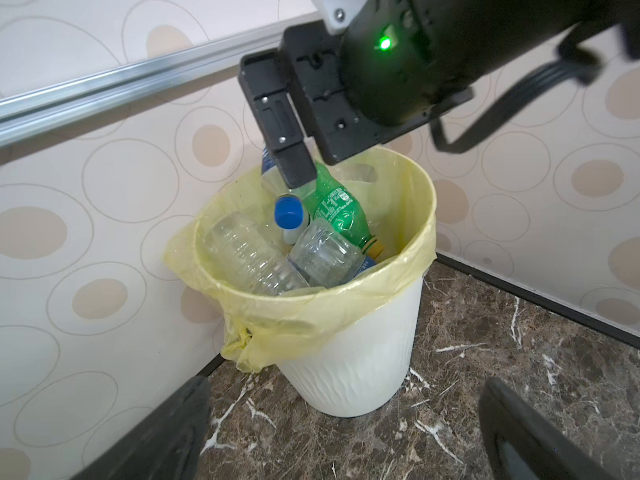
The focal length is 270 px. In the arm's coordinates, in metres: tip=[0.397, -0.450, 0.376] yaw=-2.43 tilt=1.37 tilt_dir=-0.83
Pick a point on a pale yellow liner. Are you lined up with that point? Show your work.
Pale yellow liner: pixel (317, 314)
Spot straight below the gripper: below the image
Gap right in the image ≈ -0.031 m
Gap up in the image ≈ 0.090 m
Image right, in the arm's axes = (cos(yaw), sin(yaw)) = (cos(-2.43), sin(-2.43)) = (-0.757, -0.653)
Image up, in the arm's axes = (-sin(yaw), cos(yaw)) = (0.653, -0.757)
Move = gap right × image right + gap up × image up = -0.031 × (-0.757, -0.653) + 0.090 × (0.653, -0.757) = (0.082, -0.048) m
Goal = tip + move = (0.397, -0.450) + (0.082, -0.048) = (0.479, -0.498) m
Length of the move = √(0.082² + (-0.048)²) = 0.095 m
Lined up (within 0.02 m)? 0.095 ≥ 0.02, so no
